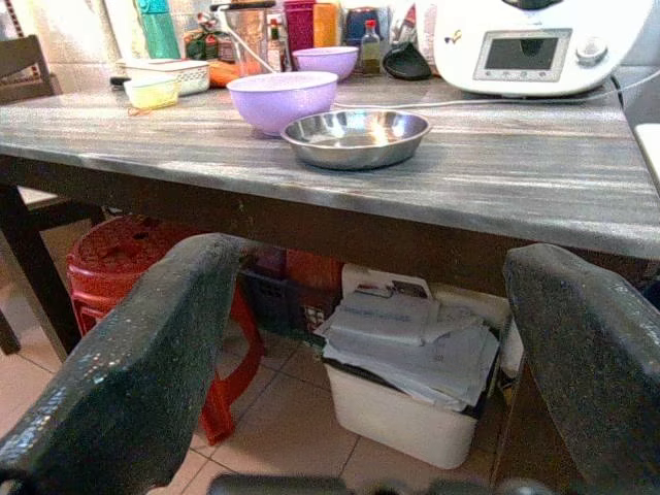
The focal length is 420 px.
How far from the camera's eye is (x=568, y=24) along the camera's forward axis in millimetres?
604

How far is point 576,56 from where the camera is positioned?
23.08 inches

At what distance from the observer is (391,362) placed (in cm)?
81.6

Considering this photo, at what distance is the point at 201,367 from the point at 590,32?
2.337 ft

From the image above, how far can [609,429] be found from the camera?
0.07 meters

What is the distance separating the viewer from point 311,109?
0.51 meters

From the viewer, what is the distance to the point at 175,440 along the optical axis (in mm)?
70

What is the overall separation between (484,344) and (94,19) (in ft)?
5.19

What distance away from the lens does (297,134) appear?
47.7 centimetres

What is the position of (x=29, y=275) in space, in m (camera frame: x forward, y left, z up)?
(0.933, 0.670, -0.081)

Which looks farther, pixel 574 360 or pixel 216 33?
pixel 216 33

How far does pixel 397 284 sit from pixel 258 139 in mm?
536

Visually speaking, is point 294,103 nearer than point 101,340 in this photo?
No

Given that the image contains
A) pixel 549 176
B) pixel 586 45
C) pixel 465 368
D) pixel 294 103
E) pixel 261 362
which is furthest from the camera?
pixel 261 362

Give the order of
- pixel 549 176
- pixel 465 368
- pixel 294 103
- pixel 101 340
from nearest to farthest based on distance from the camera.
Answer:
1. pixel 101 340
2. pixel 549 176
3. pixel 294 103
4. pixel 465 368

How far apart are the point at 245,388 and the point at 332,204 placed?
78.1 centimetres

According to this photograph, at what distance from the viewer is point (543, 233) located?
1.000 feet

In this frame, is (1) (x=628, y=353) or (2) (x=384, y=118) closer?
(1) (x=628, y=353)

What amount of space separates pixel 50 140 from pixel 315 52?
1.880 ft

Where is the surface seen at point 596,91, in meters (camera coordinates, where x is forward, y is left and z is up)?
(0.628, -0.399, 0.222)

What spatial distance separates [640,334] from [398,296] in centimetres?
91.3

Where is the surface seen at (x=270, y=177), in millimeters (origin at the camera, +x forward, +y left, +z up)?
(411, 58, 60)

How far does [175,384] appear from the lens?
68 millimetres
